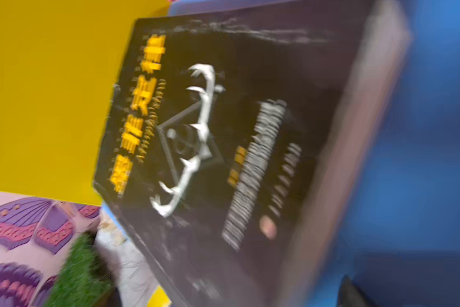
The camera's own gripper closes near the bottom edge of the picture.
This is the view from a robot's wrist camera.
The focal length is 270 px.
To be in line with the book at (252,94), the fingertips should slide 0.5 inches to the right.
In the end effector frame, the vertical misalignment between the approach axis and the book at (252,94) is 2.0 inches up.
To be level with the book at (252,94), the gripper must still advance 2.5 inches.
